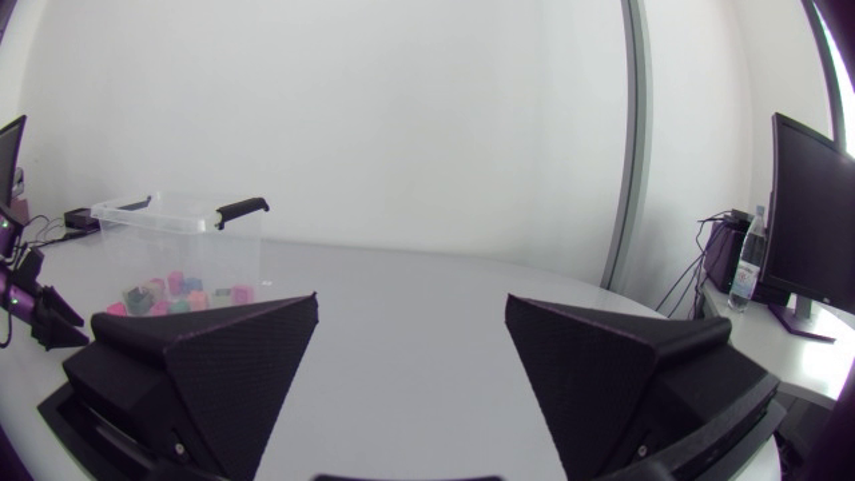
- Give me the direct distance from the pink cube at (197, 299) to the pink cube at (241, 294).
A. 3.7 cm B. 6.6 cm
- B. 6.6 cm
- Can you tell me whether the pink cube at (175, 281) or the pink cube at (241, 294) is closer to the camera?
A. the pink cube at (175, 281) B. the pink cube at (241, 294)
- A. the pink cube at (175, 281)
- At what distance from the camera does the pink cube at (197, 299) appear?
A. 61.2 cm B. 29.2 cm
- B. 29.2 cm
